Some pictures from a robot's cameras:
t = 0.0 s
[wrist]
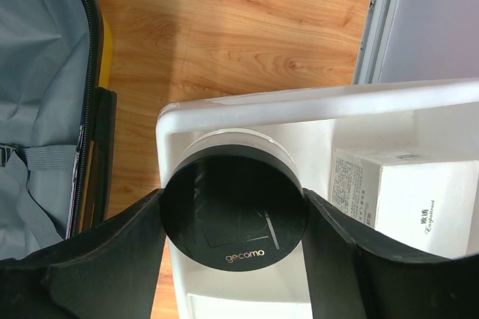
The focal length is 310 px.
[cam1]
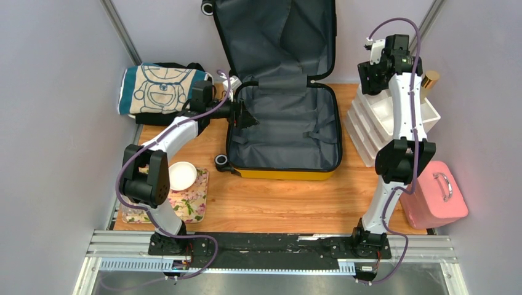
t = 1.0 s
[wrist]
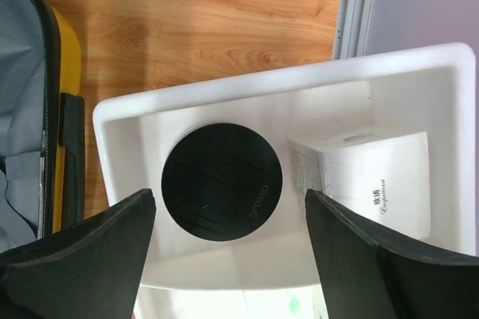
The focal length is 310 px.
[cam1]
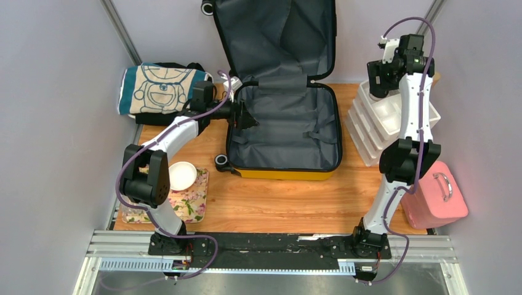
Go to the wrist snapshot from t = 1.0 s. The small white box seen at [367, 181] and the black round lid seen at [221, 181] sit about 7 cm from each other.
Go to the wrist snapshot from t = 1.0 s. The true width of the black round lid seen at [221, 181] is 6 cm.
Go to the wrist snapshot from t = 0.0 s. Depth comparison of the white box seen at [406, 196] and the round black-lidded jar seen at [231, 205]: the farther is the white box.
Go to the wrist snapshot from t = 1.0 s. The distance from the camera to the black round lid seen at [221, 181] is 16 cm.
